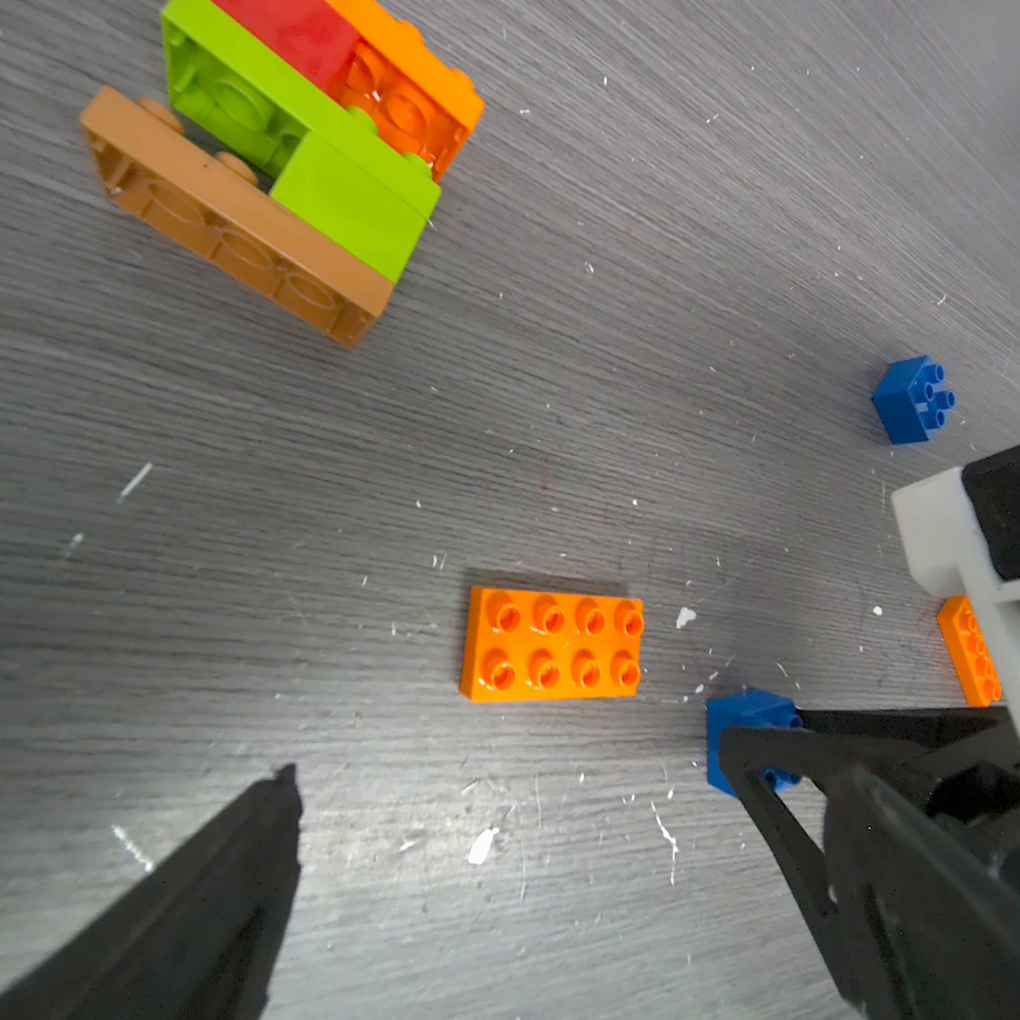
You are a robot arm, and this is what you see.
[request] After a horizontal flip of the picture, which one should I tell a viewer is the rightmost, the blue brick at x=915, y=398 or the orange brick at x=552, y=646?
A: the blue brick B: the orange brick
[reply] B
[request] A tight bounding box around the orange brick at x=552, y=646 must grow to also include the blue brick at x=915, y=398. Which side edge has to be pushed outward, the left or right one?
A: left B: right
[reply] B
